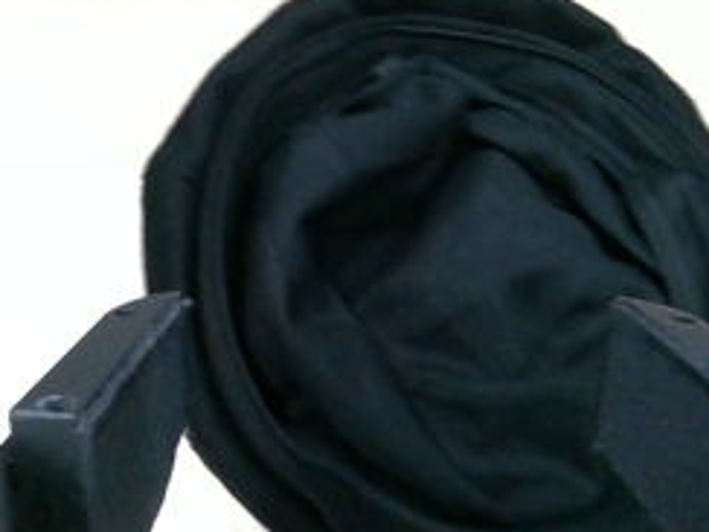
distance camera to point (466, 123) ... 245 millimeters.
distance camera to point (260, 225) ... 216 millimeters.
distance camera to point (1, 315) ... 225 millimeters.
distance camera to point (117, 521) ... 73 millimeters.
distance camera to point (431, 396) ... 209 millimeters.
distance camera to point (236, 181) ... 223 millimeters.
